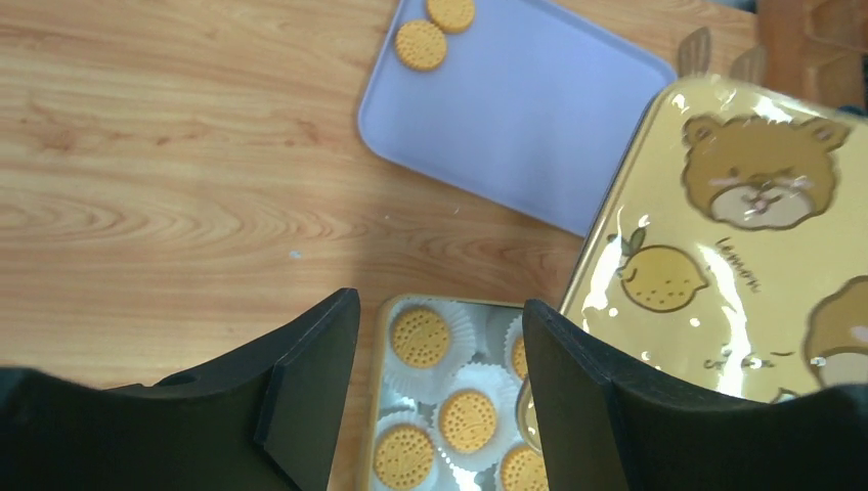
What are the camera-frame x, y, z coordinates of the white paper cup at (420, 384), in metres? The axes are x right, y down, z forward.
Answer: [-0.017, 0.108, 0.356]
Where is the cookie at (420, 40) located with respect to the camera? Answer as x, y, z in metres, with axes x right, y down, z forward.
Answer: [-0.020, -0.193, 0.405]
